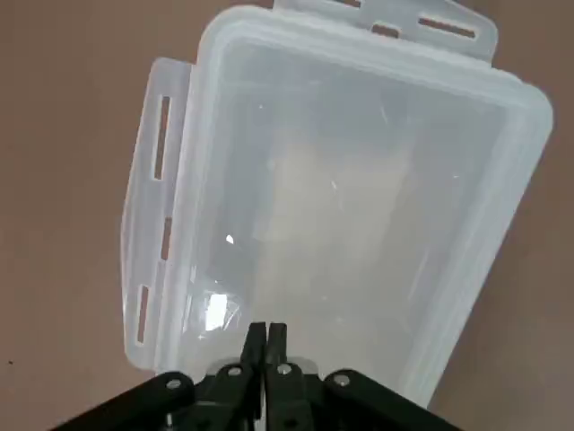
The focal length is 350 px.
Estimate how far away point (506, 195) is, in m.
0.230
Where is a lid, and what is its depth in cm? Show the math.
Location: (347, 181)
Opposite edges: (132, 170), (513, 212)
Span in pixels = √((513 − 132)² + (212 − 170)²) = 383 px
Actual span ≈ 28.3 cm
Distance = focal length × actual span ÷ span in pixels = 350 × 28.3 ÷ 383 = 25.9 cm
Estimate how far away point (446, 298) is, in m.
0.271
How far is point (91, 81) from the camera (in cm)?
25.6
